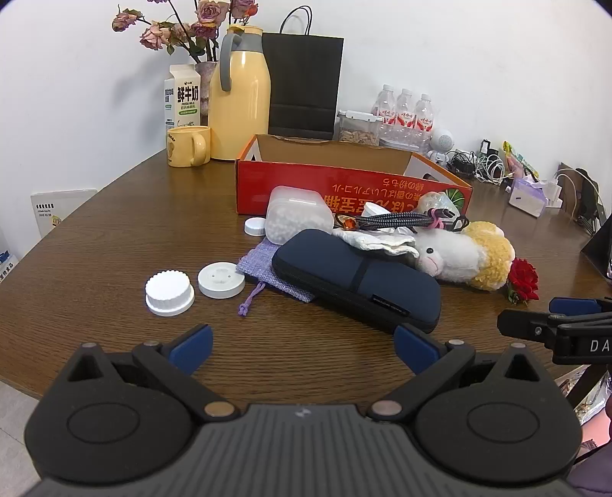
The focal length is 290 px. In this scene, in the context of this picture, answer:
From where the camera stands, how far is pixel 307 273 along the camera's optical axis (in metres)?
0.217

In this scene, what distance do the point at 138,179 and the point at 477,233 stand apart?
0.555 meters

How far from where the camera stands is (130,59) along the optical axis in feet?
2.021

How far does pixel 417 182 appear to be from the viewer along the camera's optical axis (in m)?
0.350

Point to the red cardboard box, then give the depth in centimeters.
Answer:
(344,184), 34.5 centimeters

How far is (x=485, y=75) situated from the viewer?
689 millimetres

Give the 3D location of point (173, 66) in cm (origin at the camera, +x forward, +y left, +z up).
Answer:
(53.0, 32.1, 46.2)

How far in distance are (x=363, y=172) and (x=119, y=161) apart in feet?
2.850

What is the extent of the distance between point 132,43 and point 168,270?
0.867 metres

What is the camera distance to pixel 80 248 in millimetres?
260

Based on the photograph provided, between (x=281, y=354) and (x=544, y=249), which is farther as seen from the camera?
(x=544, y=249)

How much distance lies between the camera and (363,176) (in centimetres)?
34.0

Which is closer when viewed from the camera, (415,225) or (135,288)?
(135,288)

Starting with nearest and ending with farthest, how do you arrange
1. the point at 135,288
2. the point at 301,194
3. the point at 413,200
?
1. the point at 135,288
2. the point at 301,194
3. the point at 413,200

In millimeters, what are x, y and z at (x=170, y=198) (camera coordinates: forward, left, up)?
(393, 204, 86)

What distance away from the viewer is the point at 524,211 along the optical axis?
1.874 ft

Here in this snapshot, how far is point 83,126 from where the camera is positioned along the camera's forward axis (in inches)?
27.67

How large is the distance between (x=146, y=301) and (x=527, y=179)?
3.115 feet
